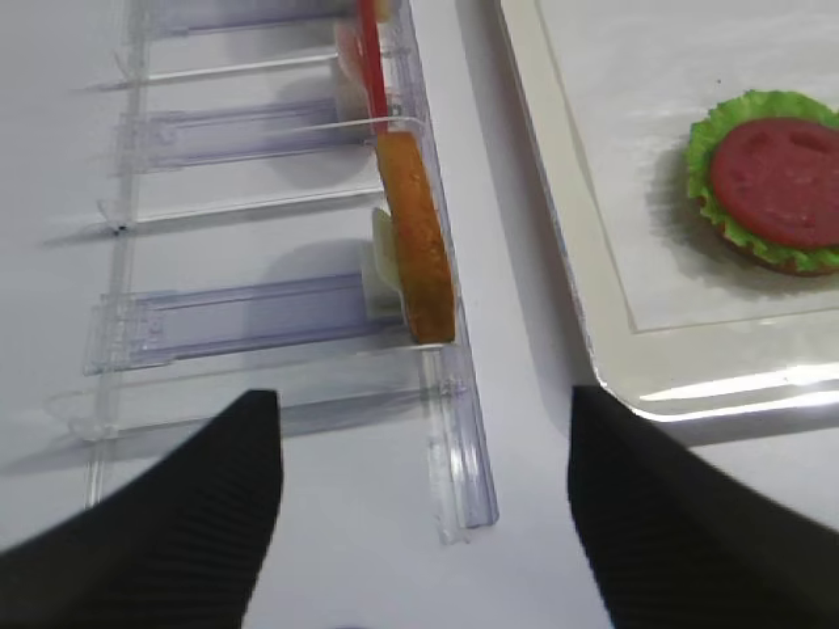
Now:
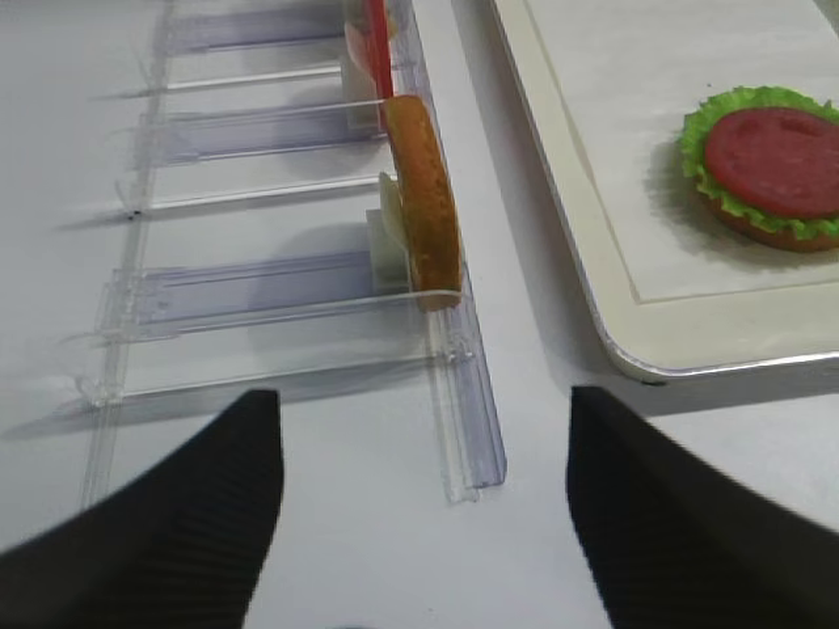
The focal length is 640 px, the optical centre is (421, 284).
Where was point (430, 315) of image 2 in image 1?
[425, 344]
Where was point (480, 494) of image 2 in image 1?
[472, 535]
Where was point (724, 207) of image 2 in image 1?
[726, 234]
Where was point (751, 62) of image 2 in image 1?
[764, 54]
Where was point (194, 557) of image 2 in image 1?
on the gripper
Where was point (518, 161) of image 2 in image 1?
[516, 169]
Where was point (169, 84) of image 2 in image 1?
[149, 75]
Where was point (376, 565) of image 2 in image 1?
[372, 607]
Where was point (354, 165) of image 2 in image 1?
[346, 172]
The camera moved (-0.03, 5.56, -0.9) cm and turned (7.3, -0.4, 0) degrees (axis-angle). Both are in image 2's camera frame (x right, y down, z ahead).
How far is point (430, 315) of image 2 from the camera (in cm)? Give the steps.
Match in image 1: (425, 344)
Lens distortion: small
Without the rotation = (425, 344) rotated by (-7.3, 0.4, 0) degrees = (430, 428)
Parallax in y = 428 − 315 = 113 px
Pixels from centre = 428 − 284 = 144 px
Depth = (focal length × move down − pixels from centre × move ahead) ÷ parallax = (640 × 5.56 − 144 × (-0.9)) ÷ 113 = (3558.4 − (-129.6)) ÷ 113 = 3688 ÷ 113 = 32.6 cm
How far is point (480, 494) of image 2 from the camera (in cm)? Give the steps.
Match in image 1: (472, 535)
Lens distortion: small
Without the rotation = (472, 535) rotated by (-7.3, 0.4, 0) degrees = (480, 635)
Parallax in y = 635 − 494 = 141 px
Pixels from centre = 635 − 284 = 351 px
Depth = (focal length × move down − pixels from centre × move ahead) ÷ parallax = (640 × 5.56 − 351 × (-0.9)) ÷ 141 = (3558.4 − (-315.9)) ÷ 141 = 3874.3 ÷ 141 = 27.5 cm
